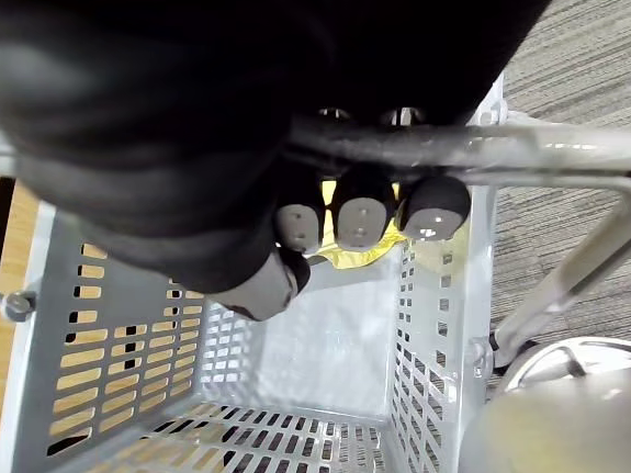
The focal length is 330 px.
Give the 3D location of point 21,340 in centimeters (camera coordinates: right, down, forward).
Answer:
(-17.7, 6.3, 18.5)

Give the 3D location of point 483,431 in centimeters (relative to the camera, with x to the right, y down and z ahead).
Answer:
(7.0, 8.1, 13.6)

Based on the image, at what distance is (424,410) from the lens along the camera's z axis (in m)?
0.209

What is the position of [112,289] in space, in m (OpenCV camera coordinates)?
(-0.154, 0.040, 0.242)

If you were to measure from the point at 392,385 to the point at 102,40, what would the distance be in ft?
1.104

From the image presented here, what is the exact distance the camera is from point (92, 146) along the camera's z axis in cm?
4.4

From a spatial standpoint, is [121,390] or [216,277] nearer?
[216,277]

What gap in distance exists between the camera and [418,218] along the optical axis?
0.261 ft

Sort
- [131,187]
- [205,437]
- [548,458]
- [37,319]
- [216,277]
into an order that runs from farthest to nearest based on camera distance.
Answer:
[205,437] > [37,319] > [548,458] > [216,277] > [131,187]

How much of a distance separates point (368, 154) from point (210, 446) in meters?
0.276

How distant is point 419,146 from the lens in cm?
7.3

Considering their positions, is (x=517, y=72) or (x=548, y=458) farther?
(x=517, y=72)

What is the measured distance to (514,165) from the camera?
7.5 centimetres

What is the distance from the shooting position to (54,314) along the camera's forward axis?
0.199 metres

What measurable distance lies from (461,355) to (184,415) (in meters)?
0.272

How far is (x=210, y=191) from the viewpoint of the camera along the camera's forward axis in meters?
0.054

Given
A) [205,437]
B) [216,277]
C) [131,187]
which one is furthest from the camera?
[205,437]

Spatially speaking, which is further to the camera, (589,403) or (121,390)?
(121,390)

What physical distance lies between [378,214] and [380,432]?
0.290 meters

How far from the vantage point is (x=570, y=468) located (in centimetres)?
10.5

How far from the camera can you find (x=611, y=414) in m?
0.124

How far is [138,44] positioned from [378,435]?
334 millimetres
